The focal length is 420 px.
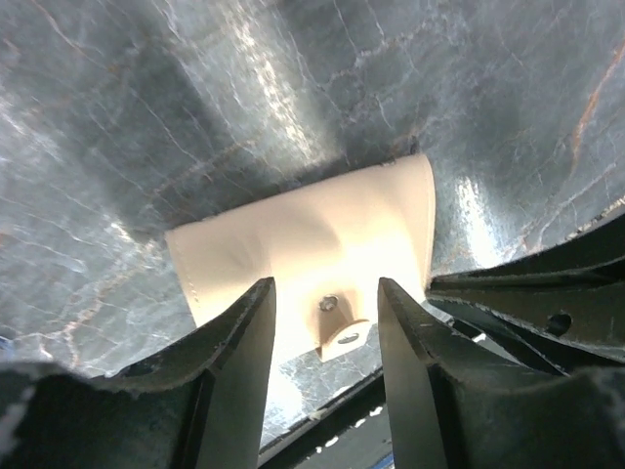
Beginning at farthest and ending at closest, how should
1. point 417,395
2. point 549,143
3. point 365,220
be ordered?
1. point 549,143
2. point 365,220
3. point 417,395

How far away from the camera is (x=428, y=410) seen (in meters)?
0.074

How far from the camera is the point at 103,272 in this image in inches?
6.06

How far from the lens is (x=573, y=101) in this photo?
0.657 feet

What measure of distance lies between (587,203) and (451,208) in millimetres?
107

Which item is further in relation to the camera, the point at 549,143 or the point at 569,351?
the point at 549,143

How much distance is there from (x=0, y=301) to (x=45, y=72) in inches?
3.08

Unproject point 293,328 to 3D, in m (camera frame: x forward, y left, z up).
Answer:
(0.182, 0.008, -0.040)

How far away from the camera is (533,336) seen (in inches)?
6.40

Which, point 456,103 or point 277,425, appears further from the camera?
point 277,425

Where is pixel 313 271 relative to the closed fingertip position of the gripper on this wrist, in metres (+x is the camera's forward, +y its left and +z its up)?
(0.018, 0.004, 0.005)

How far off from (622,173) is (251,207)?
22.7 cm

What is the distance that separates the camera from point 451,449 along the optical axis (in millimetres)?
60

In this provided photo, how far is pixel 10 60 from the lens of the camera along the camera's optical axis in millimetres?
116

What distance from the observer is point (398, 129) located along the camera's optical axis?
171 mm

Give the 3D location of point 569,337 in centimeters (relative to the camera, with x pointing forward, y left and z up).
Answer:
(12.4, -7.8, -3.1)

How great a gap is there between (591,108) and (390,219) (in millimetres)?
129

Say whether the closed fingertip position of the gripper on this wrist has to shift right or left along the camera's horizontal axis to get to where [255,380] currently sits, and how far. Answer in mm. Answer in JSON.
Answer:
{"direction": "left", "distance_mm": 19}

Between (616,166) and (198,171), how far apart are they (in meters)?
0.237

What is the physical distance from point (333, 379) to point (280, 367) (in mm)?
38

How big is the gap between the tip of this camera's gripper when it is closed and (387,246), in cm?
4.0

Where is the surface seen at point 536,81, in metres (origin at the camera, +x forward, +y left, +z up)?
(0.186, -0.101, 0.069)

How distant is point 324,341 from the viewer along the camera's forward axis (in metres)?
0.190

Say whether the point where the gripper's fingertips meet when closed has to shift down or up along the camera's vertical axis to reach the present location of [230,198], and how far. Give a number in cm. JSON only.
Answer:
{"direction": "up", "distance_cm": 3.2}

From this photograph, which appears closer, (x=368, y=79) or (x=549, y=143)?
(x=368, y=79)

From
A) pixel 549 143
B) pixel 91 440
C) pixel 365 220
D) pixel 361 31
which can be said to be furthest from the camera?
pixel 549 143

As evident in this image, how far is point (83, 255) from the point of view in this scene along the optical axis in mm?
149
